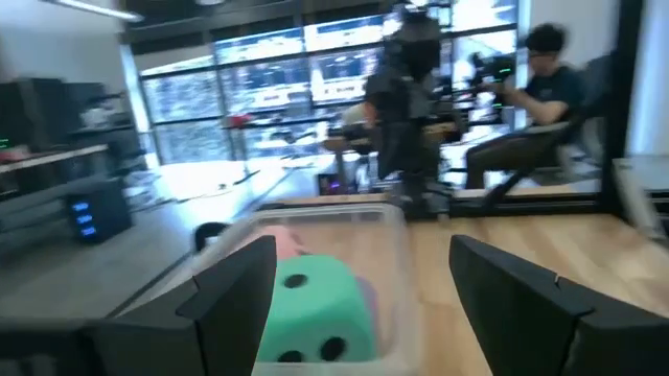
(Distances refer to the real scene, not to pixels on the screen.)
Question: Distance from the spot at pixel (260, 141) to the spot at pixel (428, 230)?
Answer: Going straight from the spot at pixel (428, 230) to the spot at pixel (260, 141) covers 13.7ft.

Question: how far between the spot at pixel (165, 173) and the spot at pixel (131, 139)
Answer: Going straight from the spot at pixel (165, 173) to the spot at pixel (131, 139) covers 3.0ft.

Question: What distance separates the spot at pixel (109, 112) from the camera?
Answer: Looking through the camera, the spot at pixel (109, 112) is about 12.6ft away.

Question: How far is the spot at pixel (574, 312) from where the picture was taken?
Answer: Seen from the camera, the spot at pixel (574, 312) lies at a depth of 0.2ft.

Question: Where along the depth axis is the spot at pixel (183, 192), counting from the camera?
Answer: Looking through the camera, the spot at pixel (183, 192) is about 14.0ft away.

